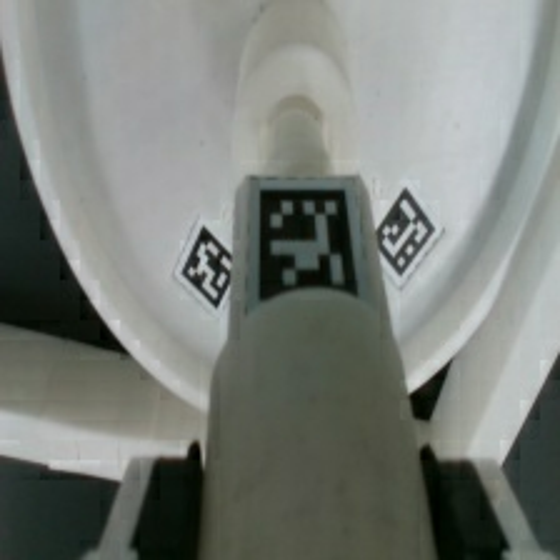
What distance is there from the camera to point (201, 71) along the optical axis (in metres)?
0.150

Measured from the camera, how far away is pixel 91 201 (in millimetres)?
163

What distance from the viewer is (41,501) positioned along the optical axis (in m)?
0.253

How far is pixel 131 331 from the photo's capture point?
0.583ft

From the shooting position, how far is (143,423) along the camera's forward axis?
19.2 centimetres

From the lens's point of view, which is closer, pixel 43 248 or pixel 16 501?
pixel 43 248

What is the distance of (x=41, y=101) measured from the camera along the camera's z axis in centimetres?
14.5

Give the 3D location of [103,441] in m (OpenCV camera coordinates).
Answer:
(-0.085, 0.044, 0.187)

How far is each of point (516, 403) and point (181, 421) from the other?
155mm

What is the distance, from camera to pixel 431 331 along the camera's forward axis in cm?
18.5

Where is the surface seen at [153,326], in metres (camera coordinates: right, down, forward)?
(-0.061, 0.013, 0.184)

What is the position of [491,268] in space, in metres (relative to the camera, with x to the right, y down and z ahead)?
(0.088, -0.002, 0.168)

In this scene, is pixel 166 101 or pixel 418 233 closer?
pixel 166 101

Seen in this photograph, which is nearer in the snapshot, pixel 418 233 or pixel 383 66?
pixel 383 66

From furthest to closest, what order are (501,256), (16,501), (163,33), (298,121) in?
1. (16,501)
2. (501,256)
3. (163,33)
4. (298,121)

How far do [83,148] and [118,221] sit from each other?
0.071ft

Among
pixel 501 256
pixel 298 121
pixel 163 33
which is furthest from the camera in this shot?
pixel 501 256

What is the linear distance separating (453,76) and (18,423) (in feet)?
0.674

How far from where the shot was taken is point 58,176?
153 mm

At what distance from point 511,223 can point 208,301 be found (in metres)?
0.133

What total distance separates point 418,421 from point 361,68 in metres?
0.126

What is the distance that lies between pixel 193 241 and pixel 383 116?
8.7 centimetres

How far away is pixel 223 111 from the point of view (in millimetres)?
156
